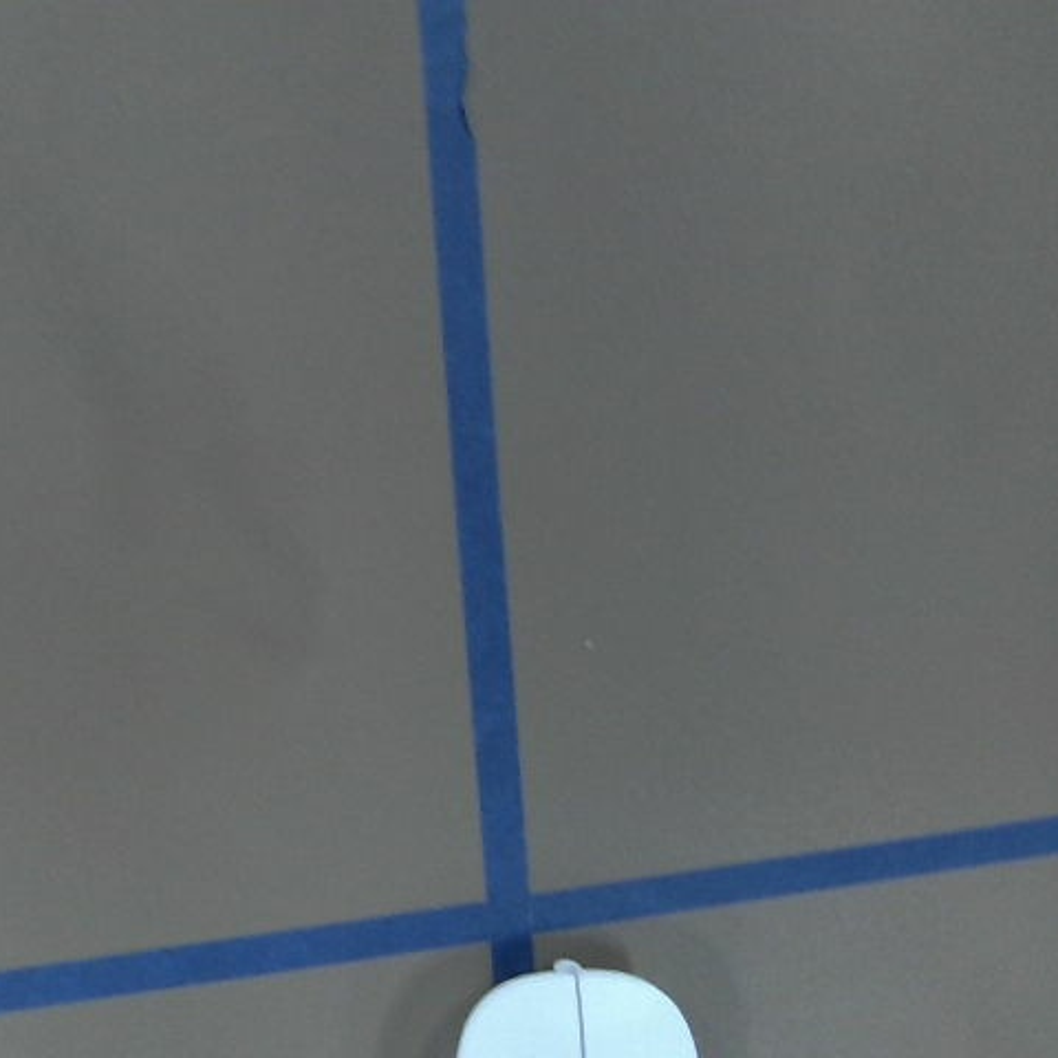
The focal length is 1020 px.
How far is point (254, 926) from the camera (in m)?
0.230
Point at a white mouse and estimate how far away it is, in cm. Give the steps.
Location: (571, 1012)
Opposite edges: (472, 1009), (677, 1009)
Size in the image = 677 - 472 = 205 px
Real size ≈ 4.8 cm
Depth = focal length * real size / size in the image = 1020 * 4.8 / 205 = 23.9 cm
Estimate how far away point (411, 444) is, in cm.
22.1
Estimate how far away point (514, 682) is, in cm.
23.0
